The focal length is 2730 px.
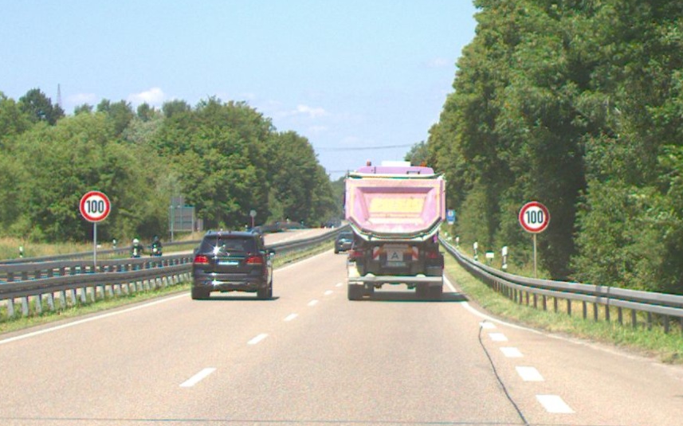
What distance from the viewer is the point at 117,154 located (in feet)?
219

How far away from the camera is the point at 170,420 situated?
2381 cm

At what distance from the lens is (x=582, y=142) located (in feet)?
216

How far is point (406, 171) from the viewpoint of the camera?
77359 mm

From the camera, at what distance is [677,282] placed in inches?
1985

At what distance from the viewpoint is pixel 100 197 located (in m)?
66.5

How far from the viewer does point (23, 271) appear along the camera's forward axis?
5115cm

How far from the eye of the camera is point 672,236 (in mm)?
50123

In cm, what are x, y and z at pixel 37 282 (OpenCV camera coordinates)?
(-593, 135, 5325)

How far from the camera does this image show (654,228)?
2190 inches
